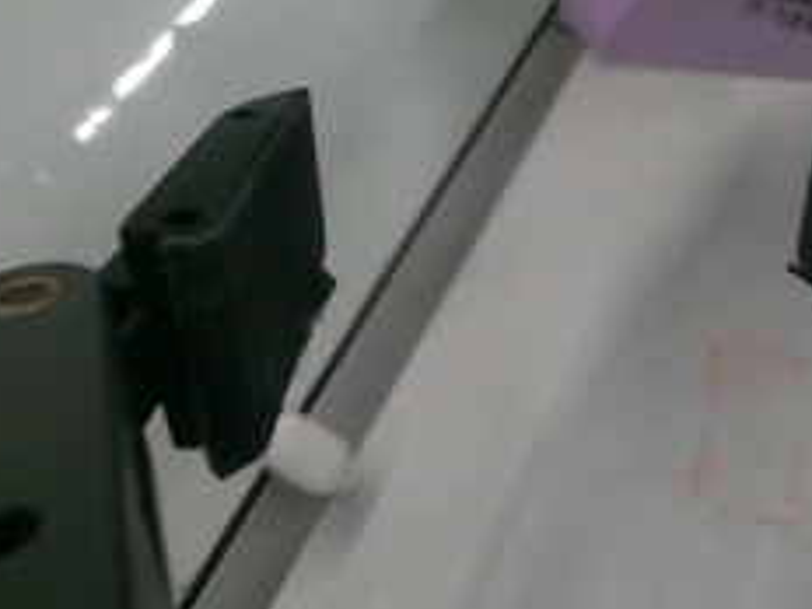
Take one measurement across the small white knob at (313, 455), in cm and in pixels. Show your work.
Physical span: about 1.4 cm
Edges: (297, 489), (327, 429)
Span in the image = sqrt((327 - 297)^2 + (489 - 429)^2) = 67 px
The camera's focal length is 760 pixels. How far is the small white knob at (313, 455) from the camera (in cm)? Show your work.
Distance from the camera = focal length * physical span / span in the image = 760 * 1.4 / 67 = 15.9 cm
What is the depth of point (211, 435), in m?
0.083
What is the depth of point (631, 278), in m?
0.218
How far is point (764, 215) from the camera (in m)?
0.229
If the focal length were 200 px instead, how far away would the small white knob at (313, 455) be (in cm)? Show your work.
Distance from the camera = focal length * physical span / span in the image = 200 * 1.4 / 67 = 4.2 cm
